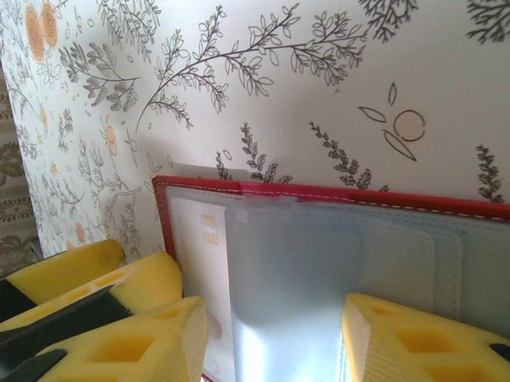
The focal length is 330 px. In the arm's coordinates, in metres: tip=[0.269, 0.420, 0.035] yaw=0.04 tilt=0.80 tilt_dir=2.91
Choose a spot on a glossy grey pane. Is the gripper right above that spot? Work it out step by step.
Glossy grey pane: at (282, 277)
Spot straight below the gripper: (309, 288)
Error right in the picture ≈ -0.010 m
Error up in the picture ≈ 0.001 m
Picture right, in the arm's axes = (cos(yaw), sin(yaw)) = (cos(0.04), sin(0.04)) = (0.999, 0.040)
Picture up, in the arm's axes = (-sin(yaw), cos(yaw)) = (-0.040, 0.999)
Move = error right × picture right + error up × picture up = -0.010 × (0.999, 0.040) + 0.001 × (-0.040, 0.999) = (-0.010, 0.001) m
Goal = tip + move = (0.269, 0.420) + (-0.010, 0.001) = (0.259, 0.421) m
Length of the move = √((-0.010)² + 0.001²) = 0.010 m
Lined up (within 0.02 m)? 0.010 < 0.02, so yes
